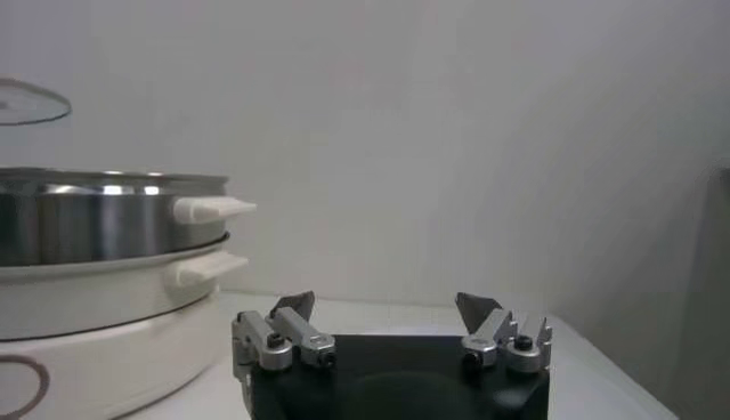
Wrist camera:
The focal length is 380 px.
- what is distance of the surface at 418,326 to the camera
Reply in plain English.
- In this image, the depth of the surface at 418,326 is roughly 22.8 in.
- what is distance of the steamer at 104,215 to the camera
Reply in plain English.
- In this image, the depth of the steamer at 104,215 is roughly 12.1 in.
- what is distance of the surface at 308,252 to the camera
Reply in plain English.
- In this image, the depth of the surface at 308,252 is roughly 28.3 in.
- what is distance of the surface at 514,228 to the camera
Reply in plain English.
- In this image, the depth of the surface at 514,228 is roughly 27.2 in.
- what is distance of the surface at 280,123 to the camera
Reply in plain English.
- In this image, the depth of the surface at 280,123 is roughly 27.5 in.
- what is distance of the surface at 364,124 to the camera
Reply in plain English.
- In this image, the depth of the surface at 364,124 is roughly 27.0 in.
